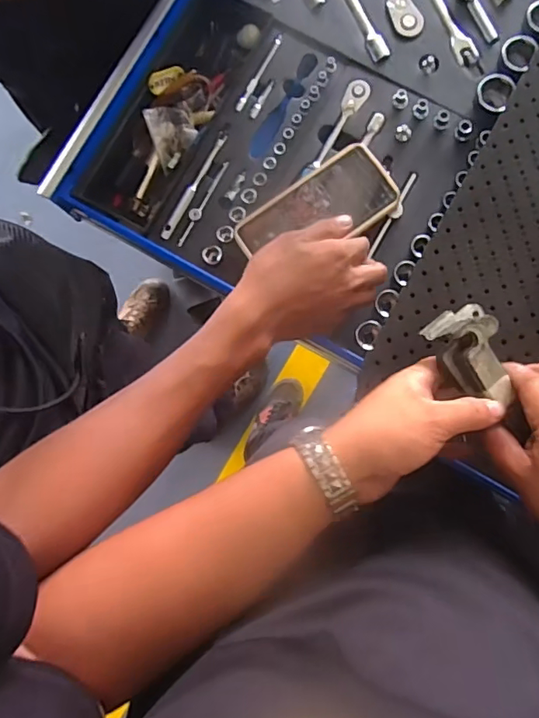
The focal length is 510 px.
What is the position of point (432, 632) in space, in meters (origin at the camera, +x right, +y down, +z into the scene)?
(0.088, 0.147, 0.265)

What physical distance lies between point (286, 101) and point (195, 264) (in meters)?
0.209

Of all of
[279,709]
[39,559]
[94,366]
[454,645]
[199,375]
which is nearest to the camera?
[279,709]

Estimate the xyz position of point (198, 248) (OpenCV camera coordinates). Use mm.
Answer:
(-74, -118, 556)

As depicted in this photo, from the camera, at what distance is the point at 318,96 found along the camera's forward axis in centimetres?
55.7

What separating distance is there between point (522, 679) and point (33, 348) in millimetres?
419

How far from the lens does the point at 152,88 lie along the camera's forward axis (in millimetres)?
589

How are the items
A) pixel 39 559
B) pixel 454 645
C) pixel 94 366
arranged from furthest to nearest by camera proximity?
pixel 94 366 > pixel 39 559 > pixel 454 645

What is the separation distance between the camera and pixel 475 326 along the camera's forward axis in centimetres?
35.1

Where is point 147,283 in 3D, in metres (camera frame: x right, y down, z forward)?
(-0.323, -0.204, 1.424)

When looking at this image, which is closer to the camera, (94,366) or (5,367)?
(5,367)

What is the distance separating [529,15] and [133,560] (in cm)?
65.0

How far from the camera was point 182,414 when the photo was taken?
0.385 meters

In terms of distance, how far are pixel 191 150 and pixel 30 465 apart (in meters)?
0.378

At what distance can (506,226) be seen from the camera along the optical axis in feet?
1.438

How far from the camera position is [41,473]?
346mm

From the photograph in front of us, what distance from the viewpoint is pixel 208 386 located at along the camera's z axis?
397 mm

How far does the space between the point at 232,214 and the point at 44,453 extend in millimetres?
312

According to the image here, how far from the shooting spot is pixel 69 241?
1639mm

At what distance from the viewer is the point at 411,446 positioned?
1.059 feet

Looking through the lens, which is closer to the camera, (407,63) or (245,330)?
(245,330)

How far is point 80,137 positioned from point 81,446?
362mm

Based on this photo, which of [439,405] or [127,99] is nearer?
[439,405]
